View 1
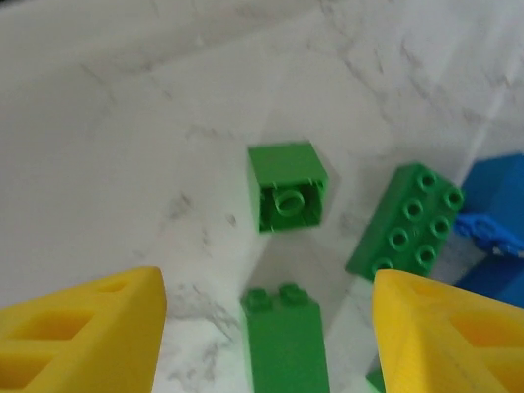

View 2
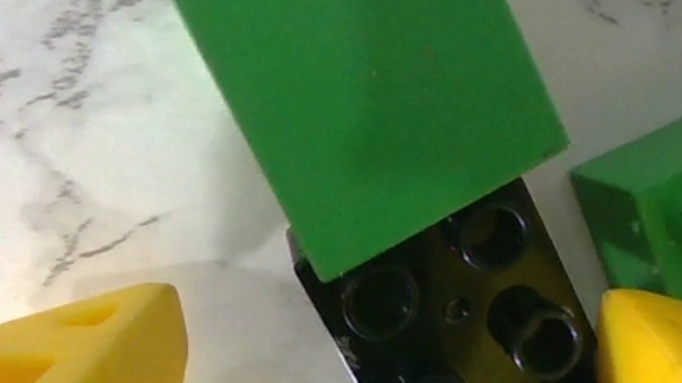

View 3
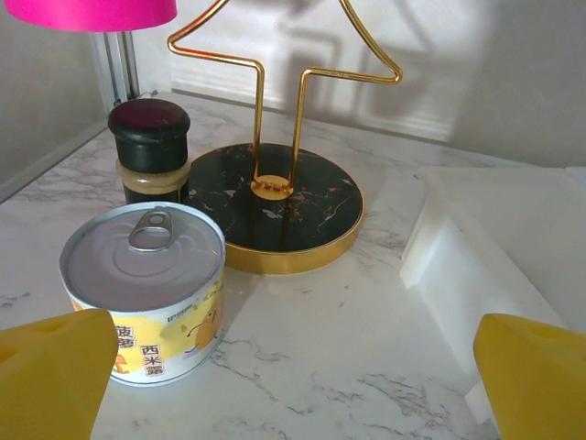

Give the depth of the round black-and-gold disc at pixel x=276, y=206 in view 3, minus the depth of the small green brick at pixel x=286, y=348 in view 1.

4.7 inches

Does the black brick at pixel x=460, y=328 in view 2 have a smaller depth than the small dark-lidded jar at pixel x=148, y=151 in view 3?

Yes

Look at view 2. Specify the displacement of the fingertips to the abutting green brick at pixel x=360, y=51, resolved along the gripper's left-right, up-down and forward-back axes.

Left: 0.1 inches, up: 1.8 inches, back: 0.2 inches

